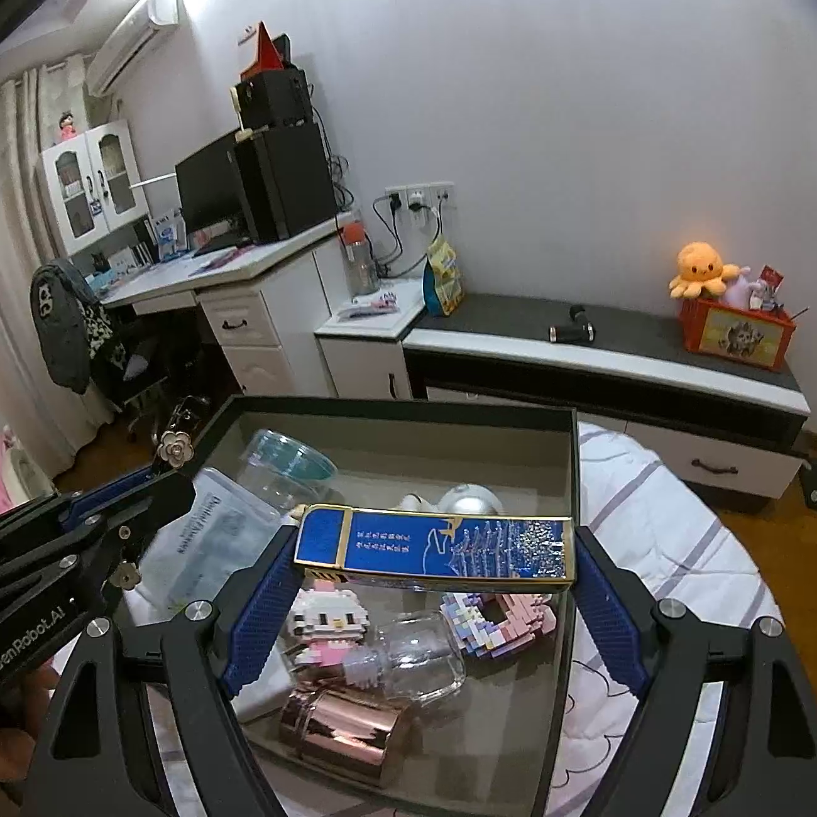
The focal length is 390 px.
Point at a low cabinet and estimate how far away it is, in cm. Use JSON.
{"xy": [596, 359], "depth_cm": 88.5}
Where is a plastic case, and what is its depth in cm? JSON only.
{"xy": [213, 541], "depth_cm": 17.8}
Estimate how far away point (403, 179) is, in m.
1.071
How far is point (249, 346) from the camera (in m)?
1.072
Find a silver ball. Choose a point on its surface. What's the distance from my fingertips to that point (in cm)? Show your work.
Where the fingertips would meet: at (435, 537), depth ≈ 12.9 cm
Silver ball: at (471, 500), depth ≈ 20.5 cm
Ahead = object depth - fingertip depth = 20.5 - 12.9 = 7.6 cm
Right of the fingertips ≈ 2.0 cm
Down from the fingertips ≈ 0.1 cm
Distance = √(ahead² + right² + down²) = √(7.6² + 2.0² + 0.1²) = 7.9 cm
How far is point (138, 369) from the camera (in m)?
1.328
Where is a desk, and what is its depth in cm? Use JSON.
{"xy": [219, 277], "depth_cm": 91.6}
